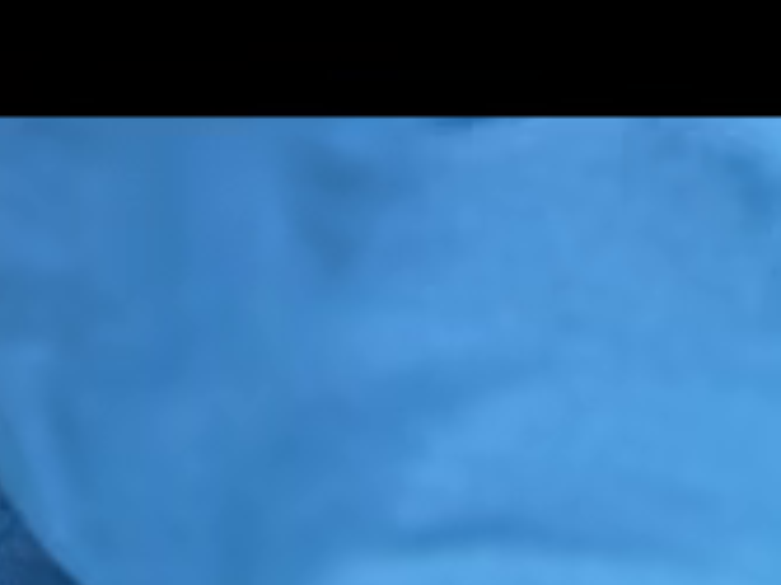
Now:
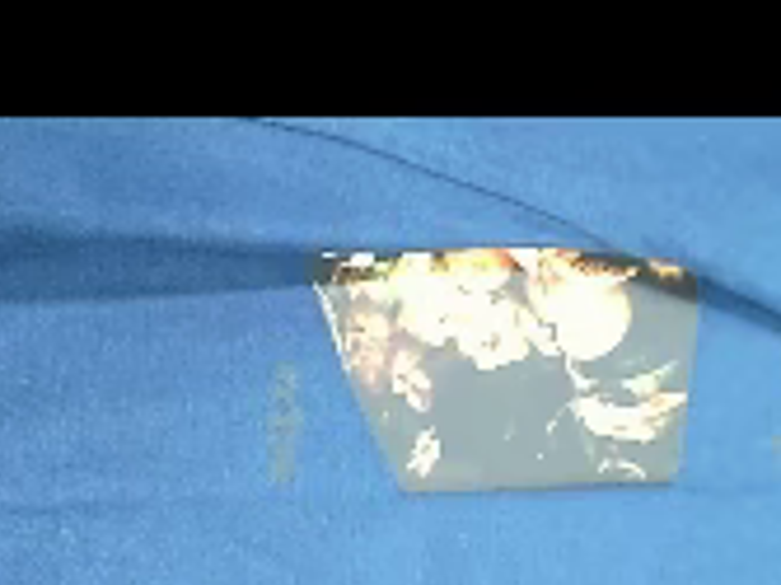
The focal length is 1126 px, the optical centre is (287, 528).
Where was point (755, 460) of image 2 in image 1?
out of view
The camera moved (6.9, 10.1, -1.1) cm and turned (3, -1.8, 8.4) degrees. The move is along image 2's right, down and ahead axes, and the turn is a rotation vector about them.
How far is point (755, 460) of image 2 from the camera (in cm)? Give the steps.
In image 1: out of view, so can't triangulate
Depth: about 34.5 cm
